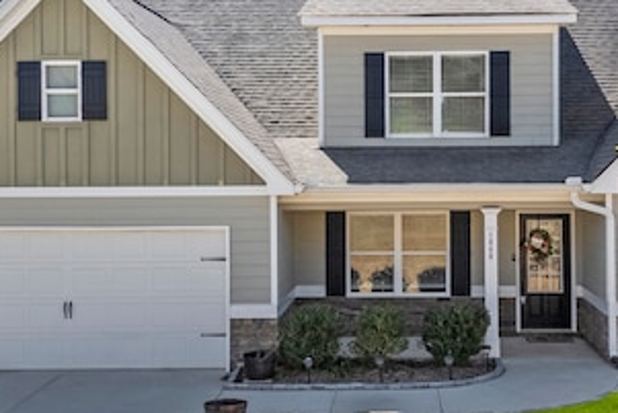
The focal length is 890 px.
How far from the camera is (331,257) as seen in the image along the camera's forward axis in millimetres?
16322

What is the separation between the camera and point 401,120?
16.1 meters

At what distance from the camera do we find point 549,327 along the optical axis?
55.4 feet

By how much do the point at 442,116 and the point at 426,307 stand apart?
11.5ft

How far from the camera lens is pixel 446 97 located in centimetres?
1598

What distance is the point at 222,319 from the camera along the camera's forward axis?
14.3 metres

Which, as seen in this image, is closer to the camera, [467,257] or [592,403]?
[592,403]

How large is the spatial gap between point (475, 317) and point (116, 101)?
257 inches

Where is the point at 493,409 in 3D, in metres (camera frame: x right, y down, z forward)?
(2.42, 2.65, 11.58)

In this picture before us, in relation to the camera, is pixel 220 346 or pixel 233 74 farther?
pixel 233 74

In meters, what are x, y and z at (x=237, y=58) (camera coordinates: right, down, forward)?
(-1.46, -3.04, 18.36)

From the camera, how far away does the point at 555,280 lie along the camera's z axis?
16.9 metres

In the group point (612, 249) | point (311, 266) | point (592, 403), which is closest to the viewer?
point (592, 403)

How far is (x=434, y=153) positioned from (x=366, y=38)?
7.96 feet

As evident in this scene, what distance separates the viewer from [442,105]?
1600 cm

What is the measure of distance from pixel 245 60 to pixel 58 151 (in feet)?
16.9

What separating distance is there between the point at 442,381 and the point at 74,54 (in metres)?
7.56

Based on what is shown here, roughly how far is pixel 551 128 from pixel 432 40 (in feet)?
8.78

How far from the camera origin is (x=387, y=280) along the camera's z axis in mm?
16440

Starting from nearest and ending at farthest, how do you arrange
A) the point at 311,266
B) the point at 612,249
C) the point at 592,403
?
the point at 592,403 → the point at 612,249 → the point at 311,266

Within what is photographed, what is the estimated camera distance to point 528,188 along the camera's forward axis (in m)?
14.3

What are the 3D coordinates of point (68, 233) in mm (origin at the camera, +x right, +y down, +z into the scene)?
(-3771, 410, 14492)

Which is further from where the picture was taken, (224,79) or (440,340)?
(224,79)
